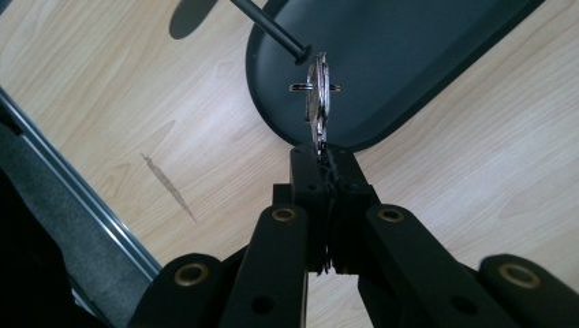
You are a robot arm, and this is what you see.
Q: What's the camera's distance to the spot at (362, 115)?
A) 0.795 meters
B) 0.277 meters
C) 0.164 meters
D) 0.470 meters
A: B
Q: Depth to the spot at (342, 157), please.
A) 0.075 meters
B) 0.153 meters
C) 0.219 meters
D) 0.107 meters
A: D
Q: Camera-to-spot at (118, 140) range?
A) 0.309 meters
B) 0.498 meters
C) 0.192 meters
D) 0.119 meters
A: A
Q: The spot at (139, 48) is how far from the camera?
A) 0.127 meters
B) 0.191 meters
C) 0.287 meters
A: C
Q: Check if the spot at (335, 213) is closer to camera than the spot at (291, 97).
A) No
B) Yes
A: B
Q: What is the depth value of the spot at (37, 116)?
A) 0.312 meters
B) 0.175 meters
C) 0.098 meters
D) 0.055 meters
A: A
